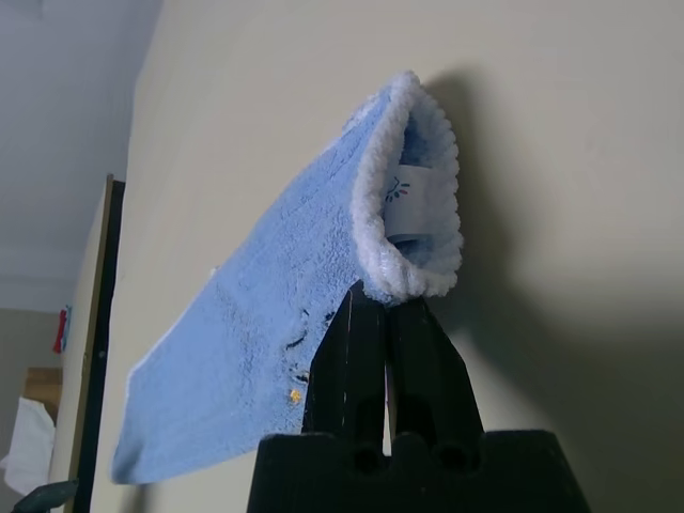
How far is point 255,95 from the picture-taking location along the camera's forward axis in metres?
0.330

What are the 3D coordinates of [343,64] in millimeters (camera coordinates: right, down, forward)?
(4, -103, 224)

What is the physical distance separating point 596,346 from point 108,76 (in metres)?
1.518

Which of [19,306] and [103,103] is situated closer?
[103,103]

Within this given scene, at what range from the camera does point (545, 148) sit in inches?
4.74

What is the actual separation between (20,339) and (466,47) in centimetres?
250.0

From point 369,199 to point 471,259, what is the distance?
0.142 feet

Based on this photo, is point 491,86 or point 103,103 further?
point 103,103

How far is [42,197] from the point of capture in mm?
1751

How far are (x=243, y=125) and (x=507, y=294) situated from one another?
27.9 centimetres

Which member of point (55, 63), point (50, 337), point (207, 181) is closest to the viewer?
point (207, 181)

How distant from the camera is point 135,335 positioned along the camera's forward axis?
0.597 metres

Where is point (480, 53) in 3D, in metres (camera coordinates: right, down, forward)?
(0.051, -0.071, 0.146)

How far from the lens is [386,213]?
124 millimetres

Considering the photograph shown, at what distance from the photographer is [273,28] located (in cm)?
32.4

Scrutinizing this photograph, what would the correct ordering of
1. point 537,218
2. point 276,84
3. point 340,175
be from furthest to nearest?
1. point 276,84
2. point 340,175
3. point 537,218

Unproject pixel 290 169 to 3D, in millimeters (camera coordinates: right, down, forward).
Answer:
(-28, -54, 258)

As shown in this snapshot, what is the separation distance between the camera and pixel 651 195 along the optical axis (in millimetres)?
97

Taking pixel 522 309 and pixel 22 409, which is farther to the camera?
pixel 22 409

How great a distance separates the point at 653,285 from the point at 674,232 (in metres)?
0.013

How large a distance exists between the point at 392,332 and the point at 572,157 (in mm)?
70

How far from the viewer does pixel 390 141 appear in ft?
0.412

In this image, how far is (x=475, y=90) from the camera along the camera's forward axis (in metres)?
0.146
